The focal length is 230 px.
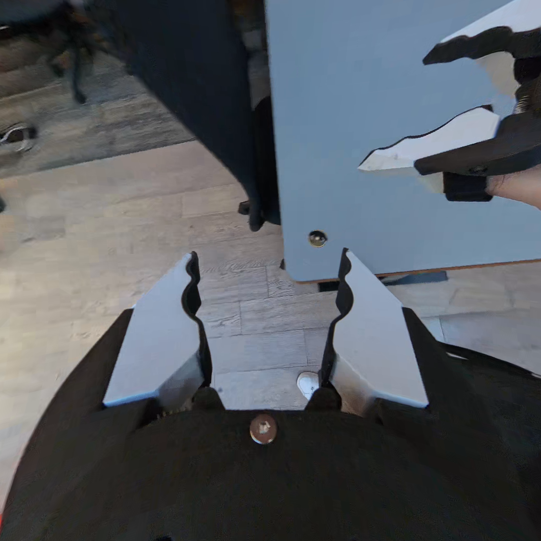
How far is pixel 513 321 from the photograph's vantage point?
38.00 inches

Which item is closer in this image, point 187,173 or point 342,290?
point 342,290

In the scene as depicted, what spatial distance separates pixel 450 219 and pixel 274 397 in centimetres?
97.0

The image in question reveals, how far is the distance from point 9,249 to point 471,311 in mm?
2537

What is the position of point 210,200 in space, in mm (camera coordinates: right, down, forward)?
(-338, -394, 1271)

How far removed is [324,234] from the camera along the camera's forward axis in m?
0.409

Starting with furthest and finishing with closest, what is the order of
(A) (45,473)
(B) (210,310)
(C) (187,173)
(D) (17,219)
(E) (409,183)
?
(D) (17,219), (C) (187,173), (B) (210,310), (E) (409,183), (A) (45,473)

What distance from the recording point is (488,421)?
0.055m

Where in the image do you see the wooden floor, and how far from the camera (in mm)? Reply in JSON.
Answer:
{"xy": [88, 263], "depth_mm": 1297}

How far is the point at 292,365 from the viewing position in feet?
3.439

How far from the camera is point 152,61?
0.974 ft

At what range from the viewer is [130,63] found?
268 mm

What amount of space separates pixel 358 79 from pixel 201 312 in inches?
41.62

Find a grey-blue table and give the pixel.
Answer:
(366, 146)

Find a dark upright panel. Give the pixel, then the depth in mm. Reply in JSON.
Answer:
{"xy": [190, 73], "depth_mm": 367}

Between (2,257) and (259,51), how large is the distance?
2.025 meters

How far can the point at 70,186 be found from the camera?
1424 millimetres

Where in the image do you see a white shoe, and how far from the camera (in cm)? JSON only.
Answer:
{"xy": [307, 383], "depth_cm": 100.5}

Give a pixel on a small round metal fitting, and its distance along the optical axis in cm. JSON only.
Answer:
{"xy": [317, 238], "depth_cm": 40.9}

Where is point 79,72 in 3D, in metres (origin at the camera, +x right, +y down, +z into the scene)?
(-1.360, -1.410, 1.617)

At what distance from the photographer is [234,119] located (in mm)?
480
